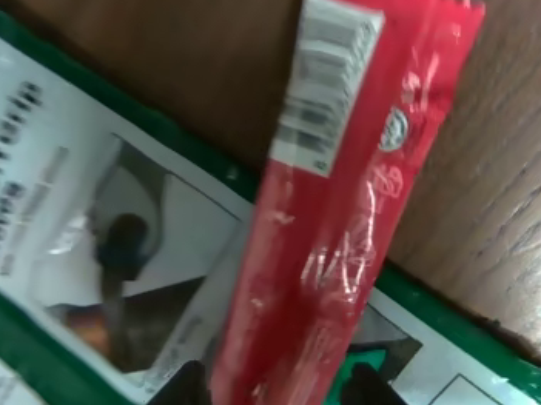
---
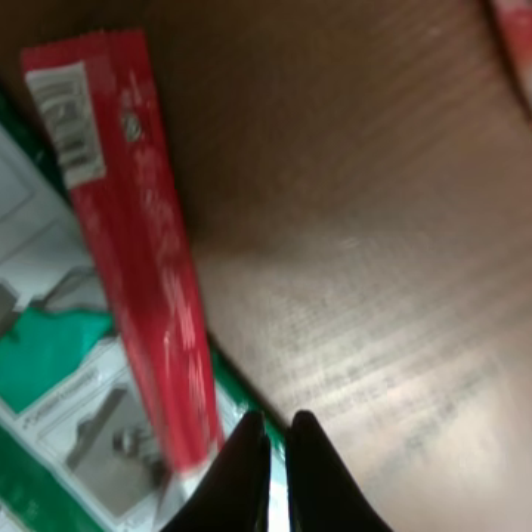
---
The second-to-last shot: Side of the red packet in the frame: right.
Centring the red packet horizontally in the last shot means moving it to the right.
